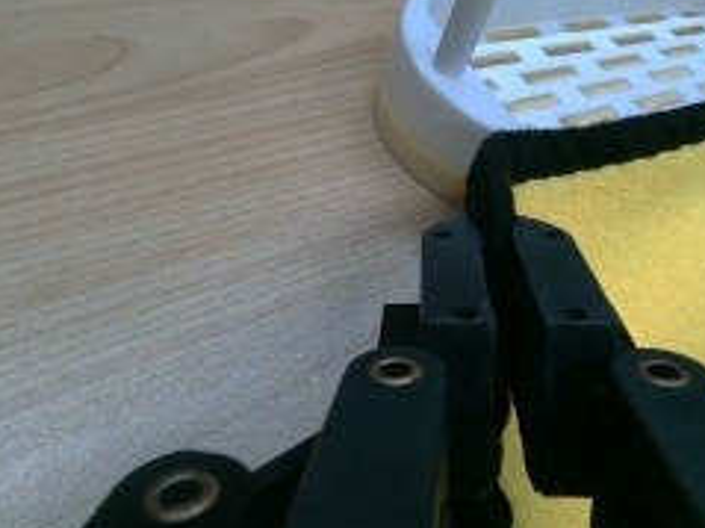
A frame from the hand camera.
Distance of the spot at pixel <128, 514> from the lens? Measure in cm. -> Around 5.8 centimeters.
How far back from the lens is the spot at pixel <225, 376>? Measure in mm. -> Around 117 millimeters.
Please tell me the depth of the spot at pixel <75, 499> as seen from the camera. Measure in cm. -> Around 10.2 centimeters.
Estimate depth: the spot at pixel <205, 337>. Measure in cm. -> Around 12.1 centimeters.
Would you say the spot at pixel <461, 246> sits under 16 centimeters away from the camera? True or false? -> True.
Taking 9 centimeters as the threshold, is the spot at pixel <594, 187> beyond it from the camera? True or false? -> True.
